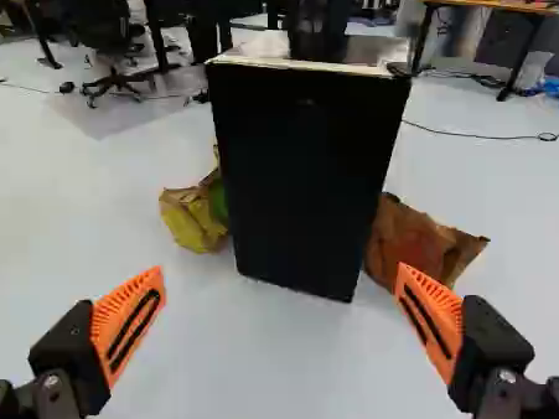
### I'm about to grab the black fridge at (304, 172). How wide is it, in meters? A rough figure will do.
About 0.46 meters

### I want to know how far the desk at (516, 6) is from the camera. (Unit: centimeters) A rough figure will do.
About 218 centimeters

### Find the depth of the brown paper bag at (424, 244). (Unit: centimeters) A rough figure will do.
About 102 centimeters

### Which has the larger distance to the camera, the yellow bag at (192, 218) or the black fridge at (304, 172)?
The yellow bag

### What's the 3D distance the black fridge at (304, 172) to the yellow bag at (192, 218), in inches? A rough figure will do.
About 24 inches

